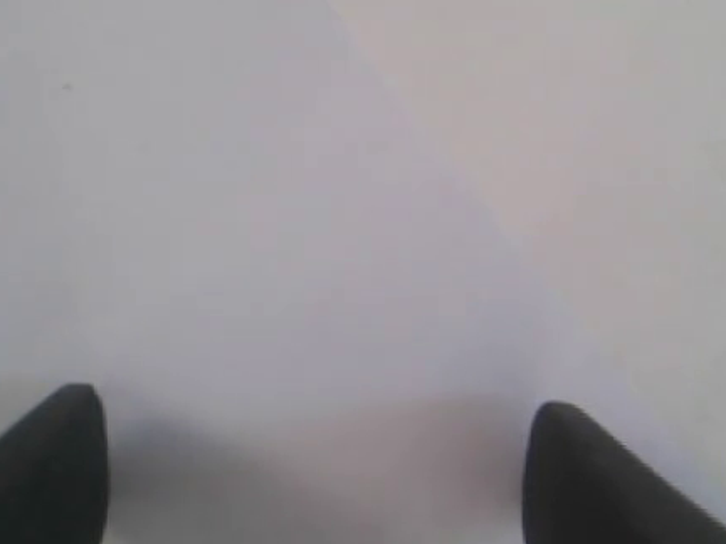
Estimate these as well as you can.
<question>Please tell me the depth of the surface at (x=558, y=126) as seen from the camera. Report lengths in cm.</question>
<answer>About 13 centimetres</answer>
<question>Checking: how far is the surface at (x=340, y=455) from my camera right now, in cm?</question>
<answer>About 13 centimetres</answer>
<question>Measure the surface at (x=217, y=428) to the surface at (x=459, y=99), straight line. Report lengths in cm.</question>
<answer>About 6 centimetres</answer>
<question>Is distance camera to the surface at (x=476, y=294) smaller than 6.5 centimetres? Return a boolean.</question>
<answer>False</answer>
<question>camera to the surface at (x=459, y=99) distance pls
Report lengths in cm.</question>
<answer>About 13 centimetres</answer>
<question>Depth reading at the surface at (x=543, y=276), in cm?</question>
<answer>About 13 centimetres</answer>
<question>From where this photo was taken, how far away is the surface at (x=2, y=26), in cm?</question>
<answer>About 12 centimetres</answer>
